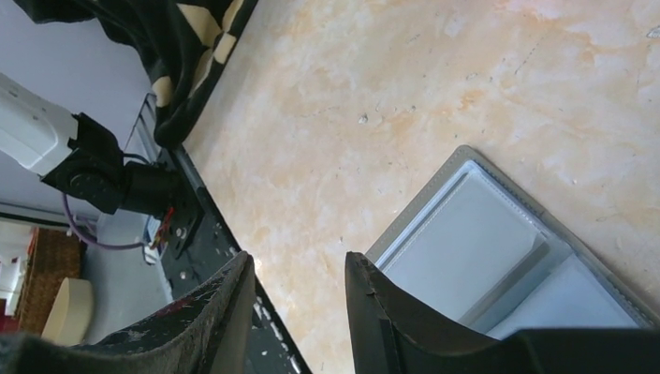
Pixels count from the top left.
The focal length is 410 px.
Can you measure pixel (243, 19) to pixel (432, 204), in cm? 37.6 cm.
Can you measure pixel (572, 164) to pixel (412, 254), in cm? 9.0 cm.
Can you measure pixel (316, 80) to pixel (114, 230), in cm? 52.4 cm.
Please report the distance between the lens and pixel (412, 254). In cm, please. 22.9 cm.
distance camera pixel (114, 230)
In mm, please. 692 mm.
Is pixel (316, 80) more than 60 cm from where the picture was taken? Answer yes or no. No.
